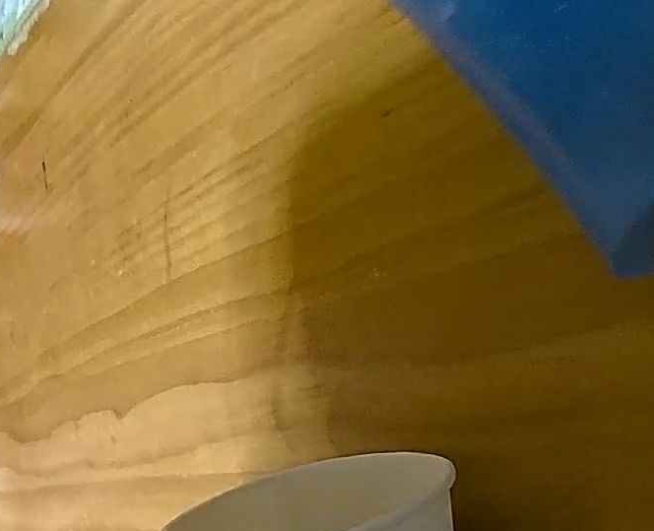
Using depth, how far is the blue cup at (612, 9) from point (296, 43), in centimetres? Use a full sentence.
In the real scene, the blue cup at (612, 9) and point (296, 43) are separated by 13.4 centimetres, point to point.

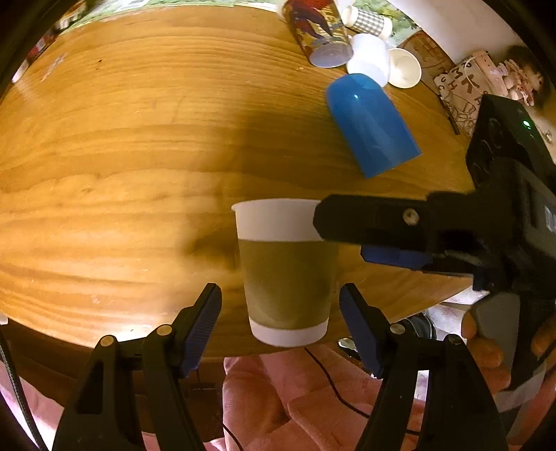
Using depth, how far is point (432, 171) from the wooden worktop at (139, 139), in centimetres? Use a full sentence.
In the real scene, point (432, 171) and the wooden worktop at (139, 139) are separated by 37.6 centimetres, point to point.

